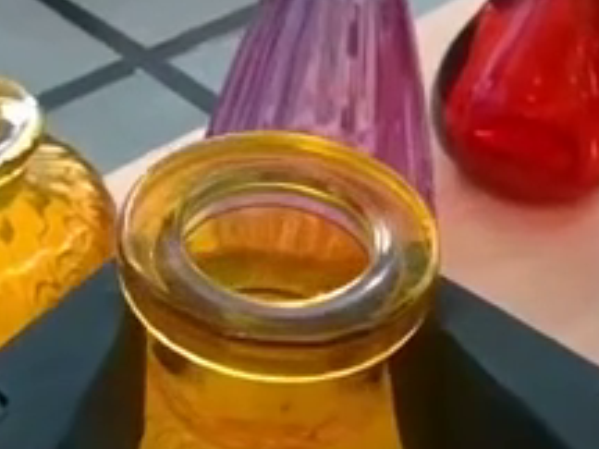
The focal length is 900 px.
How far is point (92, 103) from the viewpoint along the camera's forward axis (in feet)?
6.452

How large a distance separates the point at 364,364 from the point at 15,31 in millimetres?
2245

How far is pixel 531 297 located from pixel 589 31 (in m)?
0.079

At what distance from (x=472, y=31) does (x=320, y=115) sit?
0.099 m

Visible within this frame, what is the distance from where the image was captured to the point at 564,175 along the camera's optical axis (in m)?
0.287

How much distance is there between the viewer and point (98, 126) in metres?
1.910

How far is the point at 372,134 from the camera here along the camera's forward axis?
213mm

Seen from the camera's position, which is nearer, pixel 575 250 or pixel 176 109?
pixel 575 250

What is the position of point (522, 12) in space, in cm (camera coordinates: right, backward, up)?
(6.5, -26.9, 6.3)

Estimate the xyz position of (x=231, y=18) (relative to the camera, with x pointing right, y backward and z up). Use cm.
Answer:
(-17.7, -227.2, 53.1)

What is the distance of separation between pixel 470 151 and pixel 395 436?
7.79 inches

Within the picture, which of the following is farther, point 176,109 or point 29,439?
point 176,109

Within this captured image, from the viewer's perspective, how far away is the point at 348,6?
19.3 centimetres

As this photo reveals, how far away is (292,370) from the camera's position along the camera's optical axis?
0.087 m

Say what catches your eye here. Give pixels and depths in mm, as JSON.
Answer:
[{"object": "yellow vase", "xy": [273, 333], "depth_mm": 85}]

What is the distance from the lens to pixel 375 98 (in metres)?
0.209

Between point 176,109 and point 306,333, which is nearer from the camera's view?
point 306,333

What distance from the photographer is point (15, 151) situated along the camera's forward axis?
0.489 feet
